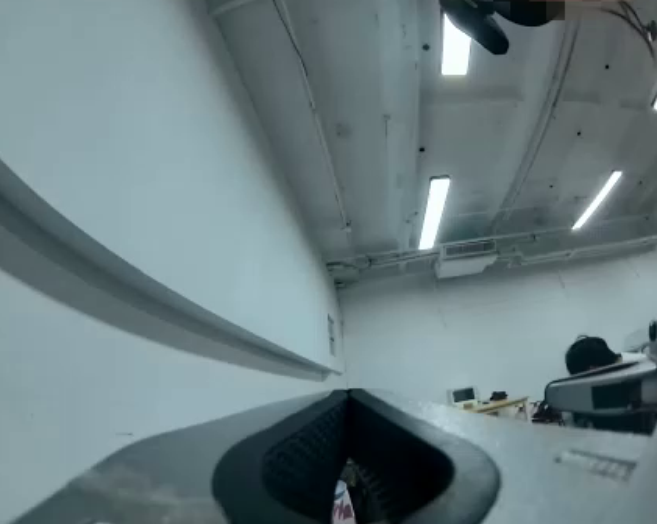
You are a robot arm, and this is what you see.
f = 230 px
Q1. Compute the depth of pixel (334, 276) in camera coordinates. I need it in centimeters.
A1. 402 cm.

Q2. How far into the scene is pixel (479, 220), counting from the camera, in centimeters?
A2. 328 cm.

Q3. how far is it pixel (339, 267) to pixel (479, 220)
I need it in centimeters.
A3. 238 cm.

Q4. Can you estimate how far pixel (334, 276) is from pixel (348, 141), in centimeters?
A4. 236 cm.

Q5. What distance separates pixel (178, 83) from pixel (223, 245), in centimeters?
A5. 81 cm.

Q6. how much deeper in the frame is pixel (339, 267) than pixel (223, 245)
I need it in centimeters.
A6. 262 cm.

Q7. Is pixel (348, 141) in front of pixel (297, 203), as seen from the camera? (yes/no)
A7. Yes.

